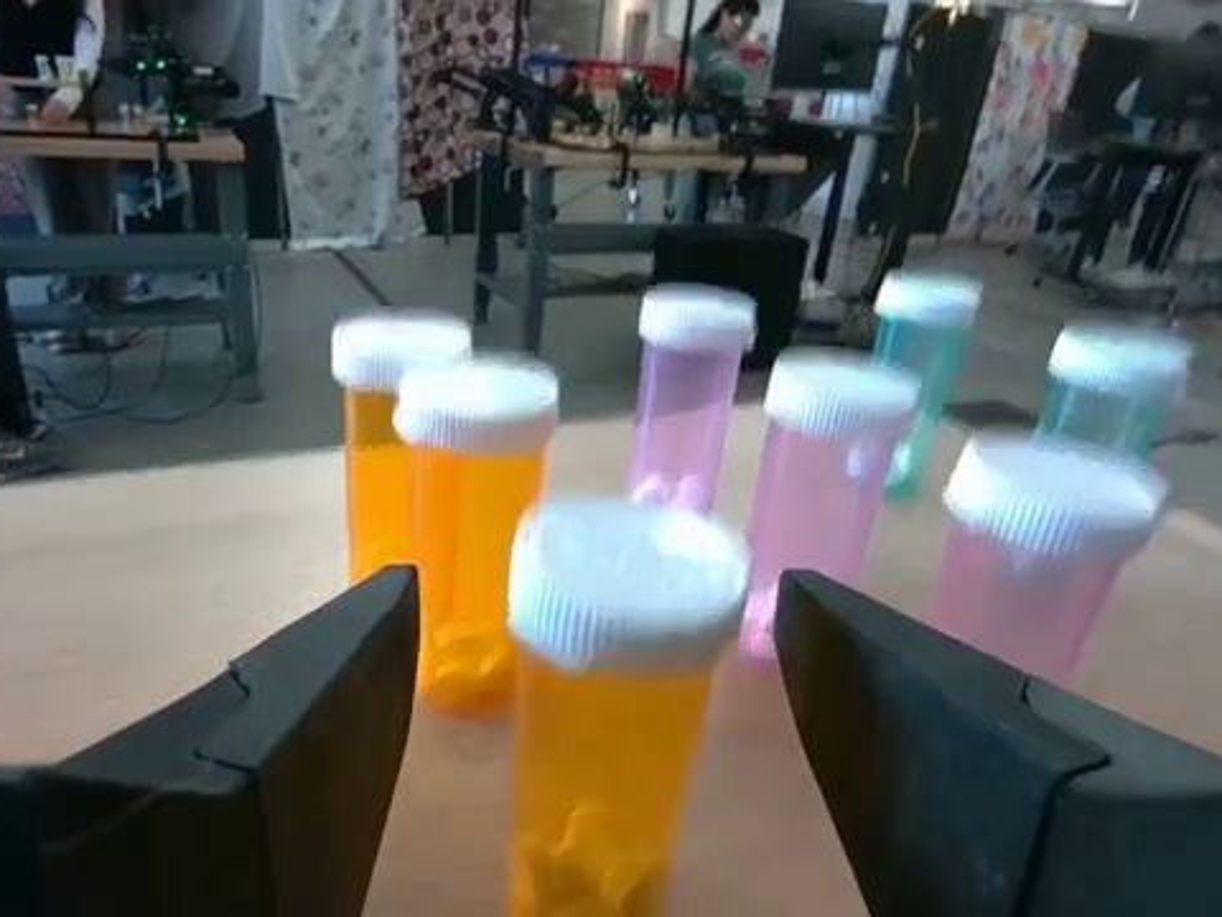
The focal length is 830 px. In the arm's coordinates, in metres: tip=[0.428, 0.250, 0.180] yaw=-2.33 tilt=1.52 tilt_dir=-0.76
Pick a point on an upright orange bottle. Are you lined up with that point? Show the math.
Upright orange bottle: at (607, 701)
Going straight down, the gripper lands at: (616, 609)
Offset right in the picture ~ -0.003 m
Offset up in the picture ~ -0.024 m
Picture right, in the arm's axes = (cos(yaw), sin(yaw)) = (cos(-2.33), sin(-2.33)) = (-0.688, -0.725)
Picture up, in the arm's axes = (-sin(yaw), cos(yaw)) = (0.725, -0.688)
Move = offset right * picture right + offset up * picture up = -0.003 * (-0.688, -0.725) + (-0.024) * (0.725, -0.688) = (-0.015, 0.019) m
Target = tip + move = (0.428, 0.250) + (-0.015, 0.019) = (0.413, 0.269) m
Distance to move = sqrt((-0.015)**2 + 0.019**2) = 0.024 m
Lined up (within 0.02 m)? 0.024 >= 0.02, so no
